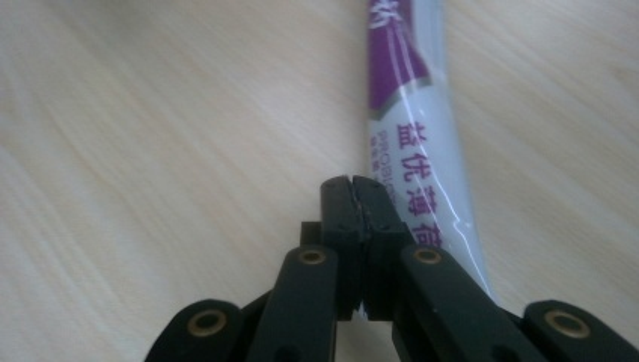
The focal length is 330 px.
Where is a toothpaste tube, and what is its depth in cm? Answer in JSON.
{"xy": [416, 165], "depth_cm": 9.4}
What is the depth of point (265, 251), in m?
0.12
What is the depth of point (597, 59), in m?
0.14
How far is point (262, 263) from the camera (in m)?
0.12
